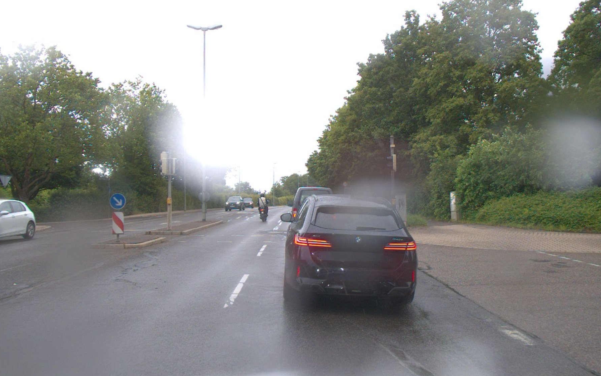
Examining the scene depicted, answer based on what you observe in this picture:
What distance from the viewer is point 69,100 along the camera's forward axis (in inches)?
1712

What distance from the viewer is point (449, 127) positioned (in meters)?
33.8

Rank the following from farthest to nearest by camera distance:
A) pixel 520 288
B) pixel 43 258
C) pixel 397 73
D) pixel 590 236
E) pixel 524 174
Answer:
pixel 397 73, pixel 524 174, pixel 590 236, pixel 43 258, pixel 520 288

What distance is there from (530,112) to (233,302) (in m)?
29.2

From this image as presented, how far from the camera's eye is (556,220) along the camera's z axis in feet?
69.7

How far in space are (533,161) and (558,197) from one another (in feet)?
6.63

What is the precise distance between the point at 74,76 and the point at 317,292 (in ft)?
154

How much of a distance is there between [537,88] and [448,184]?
9504 millimetres

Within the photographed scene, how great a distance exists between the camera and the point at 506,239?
58.5 ft

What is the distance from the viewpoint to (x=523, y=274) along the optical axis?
10.7 m

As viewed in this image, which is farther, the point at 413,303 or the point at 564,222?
the point at 564,222

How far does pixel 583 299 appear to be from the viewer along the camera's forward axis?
801 centimetres

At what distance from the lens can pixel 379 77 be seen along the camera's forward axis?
40.6m

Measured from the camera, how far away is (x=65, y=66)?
161 feet

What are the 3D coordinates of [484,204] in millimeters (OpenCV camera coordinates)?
(8632, 739, 25249)

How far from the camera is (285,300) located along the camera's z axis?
667 centimetres

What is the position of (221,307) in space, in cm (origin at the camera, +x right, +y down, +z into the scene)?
(-104, 149, 714)

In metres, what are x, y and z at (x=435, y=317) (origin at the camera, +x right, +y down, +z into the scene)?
(1.65, 1.50, 6.57)

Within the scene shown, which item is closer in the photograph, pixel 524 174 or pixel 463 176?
pixel 524 174

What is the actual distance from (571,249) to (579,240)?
2.39 meters

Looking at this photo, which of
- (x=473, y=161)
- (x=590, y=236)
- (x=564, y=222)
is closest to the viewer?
(x=590, y=236)

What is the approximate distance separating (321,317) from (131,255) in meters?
7.54

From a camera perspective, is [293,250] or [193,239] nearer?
[293,250]
